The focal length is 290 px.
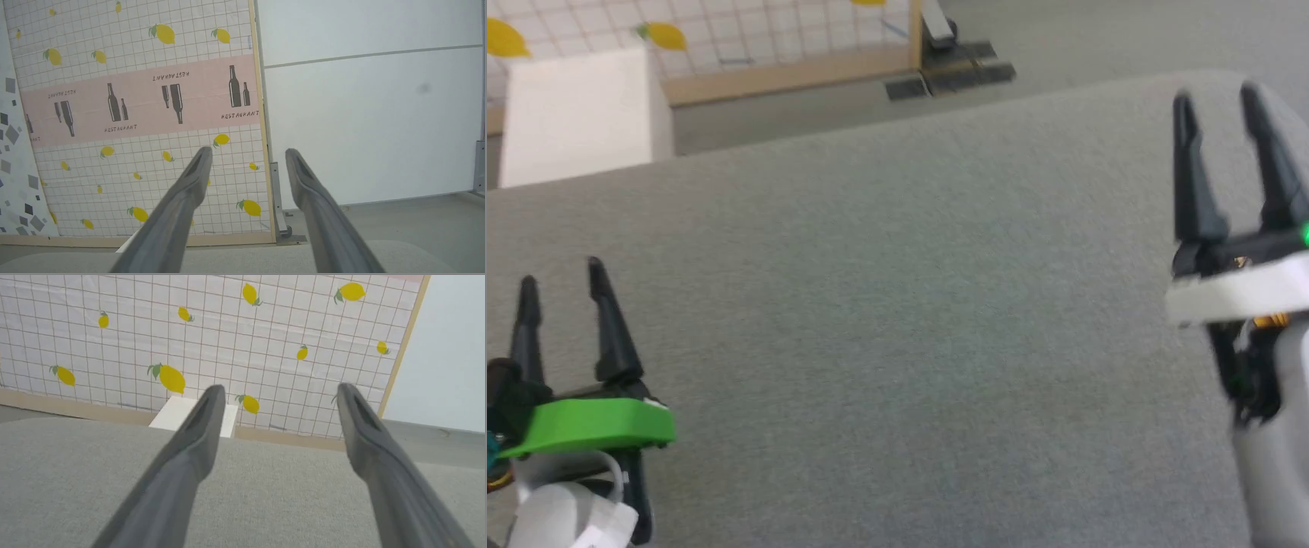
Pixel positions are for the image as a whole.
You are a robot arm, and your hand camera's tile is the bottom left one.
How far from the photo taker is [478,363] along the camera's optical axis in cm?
96.6

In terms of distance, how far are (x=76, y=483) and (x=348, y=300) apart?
74.7 cm

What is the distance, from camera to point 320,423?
3.128 feet

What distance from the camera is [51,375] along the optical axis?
0.963 metres

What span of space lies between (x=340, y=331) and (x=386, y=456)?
0.801 metres

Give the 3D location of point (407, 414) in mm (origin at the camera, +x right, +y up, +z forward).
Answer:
(673, -15, 1103)

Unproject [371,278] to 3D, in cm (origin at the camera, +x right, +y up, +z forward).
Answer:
(35.8, 36.9, 71.4)

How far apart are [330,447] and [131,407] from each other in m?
0.698

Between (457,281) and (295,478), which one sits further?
(457,281)

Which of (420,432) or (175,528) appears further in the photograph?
(420,432)

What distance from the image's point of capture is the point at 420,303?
2.397 feet

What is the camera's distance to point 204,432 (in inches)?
3.44

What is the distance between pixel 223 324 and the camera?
814mm

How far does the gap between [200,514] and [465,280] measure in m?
1.104

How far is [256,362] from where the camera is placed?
86.6 centimetres

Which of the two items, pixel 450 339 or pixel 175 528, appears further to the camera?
pixel 450 339

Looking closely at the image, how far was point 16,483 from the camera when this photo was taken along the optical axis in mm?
315
